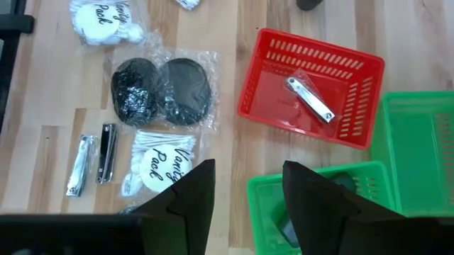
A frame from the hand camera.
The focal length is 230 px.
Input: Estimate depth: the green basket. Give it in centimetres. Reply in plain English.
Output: Judging by eye, the green basket is 29.5 centimeters from the camera.
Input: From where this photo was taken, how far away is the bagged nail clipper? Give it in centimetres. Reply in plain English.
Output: The distance between the lens and the bagged nail clipper is 30.7 centimeters.
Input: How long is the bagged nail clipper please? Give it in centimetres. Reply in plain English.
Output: At full length, the bagged nail clipper measures close to 8.4 centimeters.
